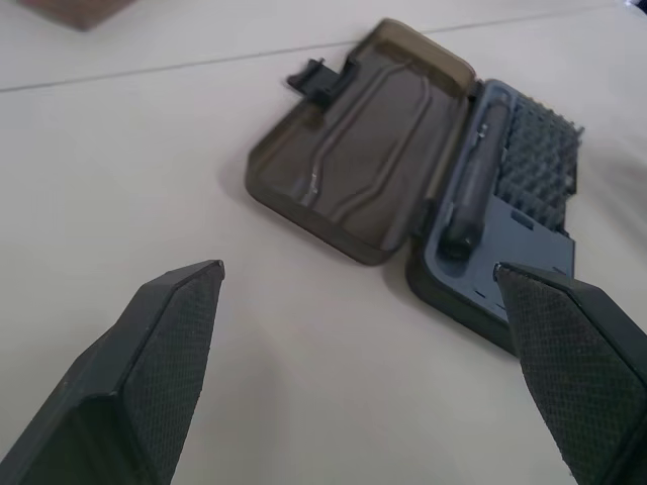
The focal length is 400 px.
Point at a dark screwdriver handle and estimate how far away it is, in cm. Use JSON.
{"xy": [461, 236], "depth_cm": 18.5}
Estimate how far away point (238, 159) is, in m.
0.190
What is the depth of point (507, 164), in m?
0.235
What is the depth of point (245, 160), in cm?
19.1
